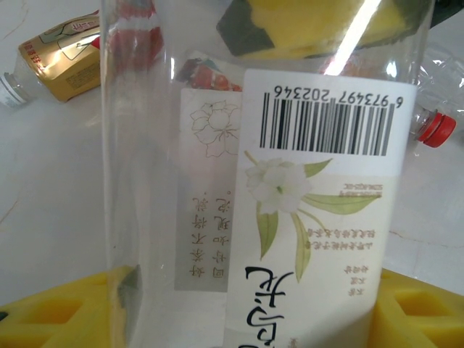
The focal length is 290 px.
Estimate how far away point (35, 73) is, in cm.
27.9
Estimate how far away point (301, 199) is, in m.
0.058
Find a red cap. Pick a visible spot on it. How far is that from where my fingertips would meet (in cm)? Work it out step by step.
Where the fingertips would meet: at (237, 279), depth ≈ 9.4 cm
Red cap: at (442, 127), depth ≈ 25.0 cm
Ahead = object depth - fingertip depth = 25.0 - 9.4 = 15.6 cm
Right of the fingertips ≈ 18.5 cm
Down from the fingertips ≈ -7.6 cm
Distance = √(ahead² + right² + down²) = √(15.6² + 18.5² + (-7.6)²) = 25.4 cm
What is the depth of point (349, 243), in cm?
6.0
